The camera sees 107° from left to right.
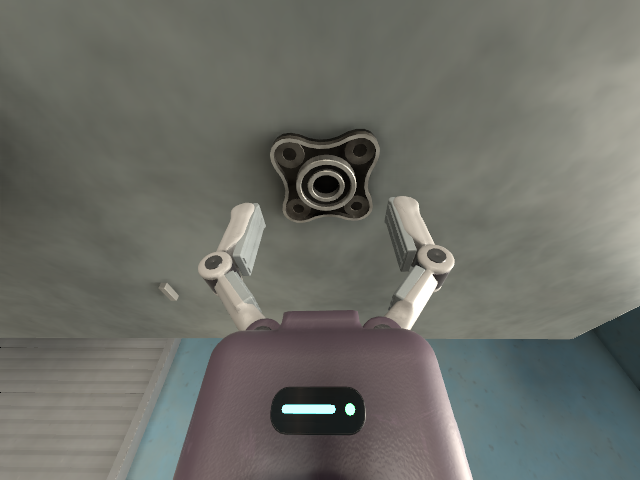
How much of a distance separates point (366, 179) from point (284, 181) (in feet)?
0.148

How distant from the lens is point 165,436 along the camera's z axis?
1476 mm

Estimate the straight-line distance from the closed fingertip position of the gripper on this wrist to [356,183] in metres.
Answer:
0.031

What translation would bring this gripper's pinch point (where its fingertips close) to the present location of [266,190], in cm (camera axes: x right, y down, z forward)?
(-3.4, -1.7, 2.3)

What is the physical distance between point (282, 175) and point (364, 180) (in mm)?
45

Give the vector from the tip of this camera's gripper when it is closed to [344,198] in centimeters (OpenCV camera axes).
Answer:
(1.2, -1.1, 1.8)

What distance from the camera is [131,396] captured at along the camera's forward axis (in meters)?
1.577

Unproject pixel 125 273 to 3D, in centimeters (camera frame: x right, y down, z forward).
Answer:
(-17.2, 3.0, 20.9)

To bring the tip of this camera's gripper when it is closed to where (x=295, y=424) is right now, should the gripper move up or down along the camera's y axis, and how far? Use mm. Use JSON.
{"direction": "down", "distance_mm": 49}

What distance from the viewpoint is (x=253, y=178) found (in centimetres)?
13.6

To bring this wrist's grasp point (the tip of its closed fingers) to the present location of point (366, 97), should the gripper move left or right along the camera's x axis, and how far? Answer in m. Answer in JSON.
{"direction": "right", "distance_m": 0.019}

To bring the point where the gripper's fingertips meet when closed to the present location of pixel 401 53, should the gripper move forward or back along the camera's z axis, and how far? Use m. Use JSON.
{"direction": "back", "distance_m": 0.026}

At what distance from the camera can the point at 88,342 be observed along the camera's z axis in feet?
5.929

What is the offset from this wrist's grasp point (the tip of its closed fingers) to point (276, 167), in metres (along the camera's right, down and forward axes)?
(-0.025, -0.025, 0.005)

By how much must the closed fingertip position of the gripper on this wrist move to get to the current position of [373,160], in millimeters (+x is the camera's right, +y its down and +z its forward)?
(26, -28, 2)

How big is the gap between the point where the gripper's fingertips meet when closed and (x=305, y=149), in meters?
0.035

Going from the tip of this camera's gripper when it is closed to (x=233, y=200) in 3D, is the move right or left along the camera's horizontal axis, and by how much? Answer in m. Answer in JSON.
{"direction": "left", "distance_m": 0.056}

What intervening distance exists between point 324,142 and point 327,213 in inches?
1.76

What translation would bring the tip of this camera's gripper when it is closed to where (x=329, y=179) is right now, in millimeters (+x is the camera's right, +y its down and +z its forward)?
(4, -22, 16)

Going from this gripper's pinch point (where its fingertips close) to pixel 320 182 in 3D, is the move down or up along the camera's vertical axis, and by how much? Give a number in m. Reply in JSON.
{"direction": "up", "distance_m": 0.021}
